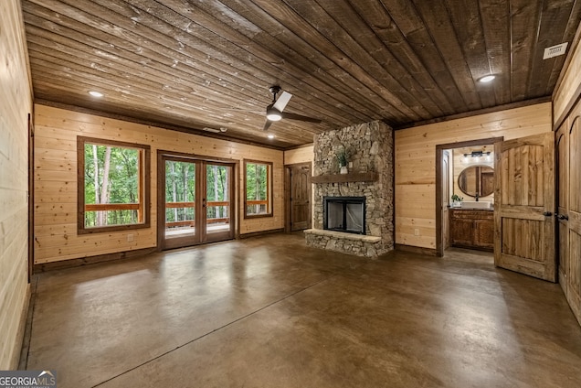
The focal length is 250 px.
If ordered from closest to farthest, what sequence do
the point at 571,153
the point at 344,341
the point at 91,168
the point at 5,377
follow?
1. the point at 5,377
2. the point at 344,341
3. the point at 571,153
4. the point at 91,168

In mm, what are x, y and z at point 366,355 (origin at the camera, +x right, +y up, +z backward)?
(593, -1253, -1932)

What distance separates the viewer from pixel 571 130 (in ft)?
9.26

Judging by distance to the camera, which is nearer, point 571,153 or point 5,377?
point 5,377

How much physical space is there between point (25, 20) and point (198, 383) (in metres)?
3.32

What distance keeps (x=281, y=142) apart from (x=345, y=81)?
420 cm

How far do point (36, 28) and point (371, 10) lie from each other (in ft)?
9.94

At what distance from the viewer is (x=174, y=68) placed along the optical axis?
3053 millimetres

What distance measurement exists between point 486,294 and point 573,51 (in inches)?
111

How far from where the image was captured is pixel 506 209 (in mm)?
3992

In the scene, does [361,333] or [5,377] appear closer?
[5,377]

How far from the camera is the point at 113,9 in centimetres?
208

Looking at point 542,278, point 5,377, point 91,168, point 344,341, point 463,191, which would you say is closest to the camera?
point 5,377

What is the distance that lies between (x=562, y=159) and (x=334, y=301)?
3.45 meters

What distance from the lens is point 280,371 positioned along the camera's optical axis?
1753mm

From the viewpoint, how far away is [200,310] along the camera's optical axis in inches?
106

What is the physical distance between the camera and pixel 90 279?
3695 millimetres

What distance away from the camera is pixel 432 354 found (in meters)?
1.93

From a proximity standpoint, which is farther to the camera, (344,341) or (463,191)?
(463,191)

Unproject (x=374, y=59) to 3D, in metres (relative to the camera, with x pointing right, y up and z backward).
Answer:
(0.94, 1.52, -2.81)

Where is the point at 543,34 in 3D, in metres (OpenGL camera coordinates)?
(2.42, 1.53, -2.39)

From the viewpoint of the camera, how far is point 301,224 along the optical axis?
8.56m

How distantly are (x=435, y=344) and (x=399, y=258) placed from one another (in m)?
2.89
